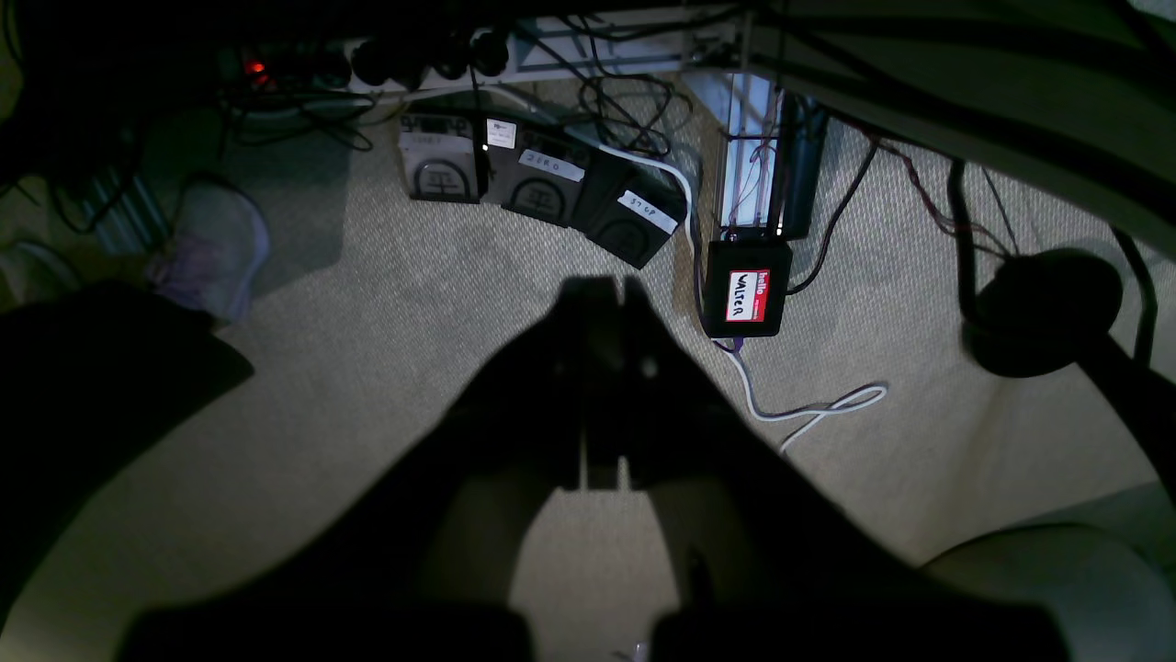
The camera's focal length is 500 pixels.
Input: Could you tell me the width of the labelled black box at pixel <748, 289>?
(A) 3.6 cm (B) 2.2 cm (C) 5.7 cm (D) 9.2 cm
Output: (D)
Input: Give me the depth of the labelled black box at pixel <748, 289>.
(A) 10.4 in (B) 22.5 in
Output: (B)
